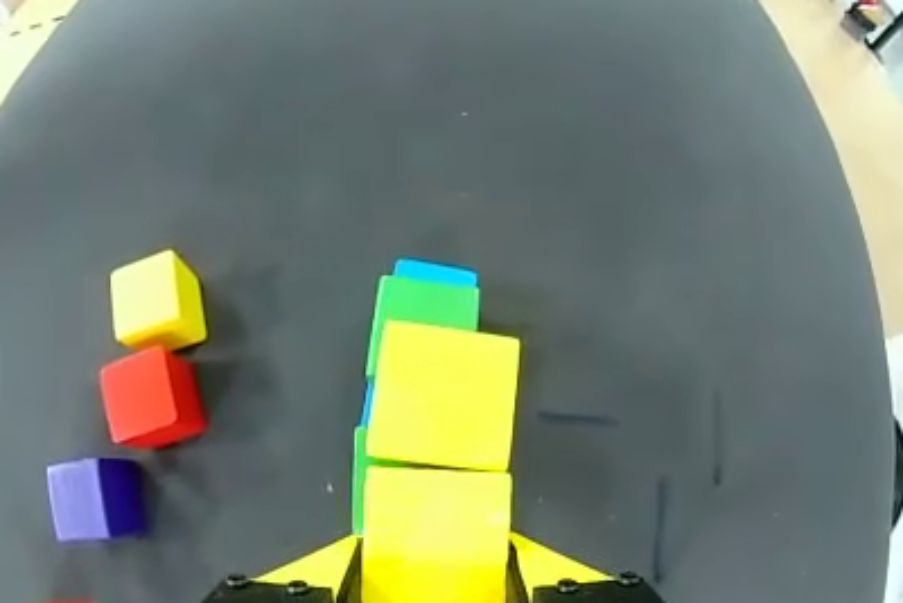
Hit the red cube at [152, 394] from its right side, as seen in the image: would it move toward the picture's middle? no
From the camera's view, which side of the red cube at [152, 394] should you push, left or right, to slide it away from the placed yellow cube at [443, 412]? right
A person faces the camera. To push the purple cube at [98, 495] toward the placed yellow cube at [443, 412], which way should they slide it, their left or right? left
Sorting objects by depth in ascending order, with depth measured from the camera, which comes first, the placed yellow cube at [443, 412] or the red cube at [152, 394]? the placed yellow cube
